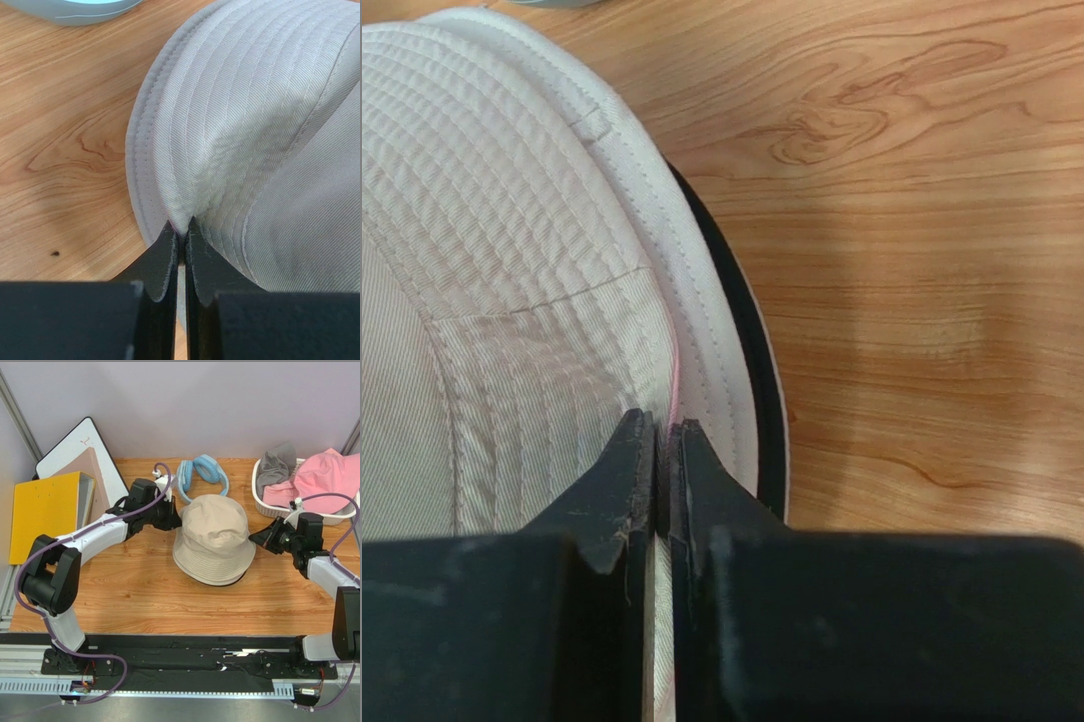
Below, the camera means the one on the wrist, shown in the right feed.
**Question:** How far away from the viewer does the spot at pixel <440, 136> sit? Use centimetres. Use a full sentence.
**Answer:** The spot at pixel <440, 136> has a depth from the camera of 14.8 centimetres.

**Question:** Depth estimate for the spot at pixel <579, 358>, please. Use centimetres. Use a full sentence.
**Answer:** From the lens, the spot at pixel <579, 358> is about 14.1 centimetres away.

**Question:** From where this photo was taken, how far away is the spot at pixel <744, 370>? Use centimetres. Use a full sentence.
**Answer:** The camera sees the spot at pixel <744, 370> at a depth of 15.2 centimetres.

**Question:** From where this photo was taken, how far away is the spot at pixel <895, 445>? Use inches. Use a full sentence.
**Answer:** The z-distance from the camera to the spot at pixel <895, 445> is 8.5 inches.

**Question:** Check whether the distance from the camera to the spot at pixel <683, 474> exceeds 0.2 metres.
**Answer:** no

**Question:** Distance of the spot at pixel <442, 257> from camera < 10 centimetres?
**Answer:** no

